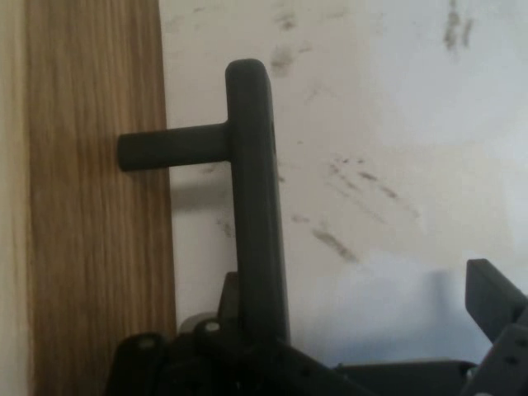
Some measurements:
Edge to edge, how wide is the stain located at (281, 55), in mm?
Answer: 11 millimeters
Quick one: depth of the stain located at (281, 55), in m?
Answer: 0.242 meters
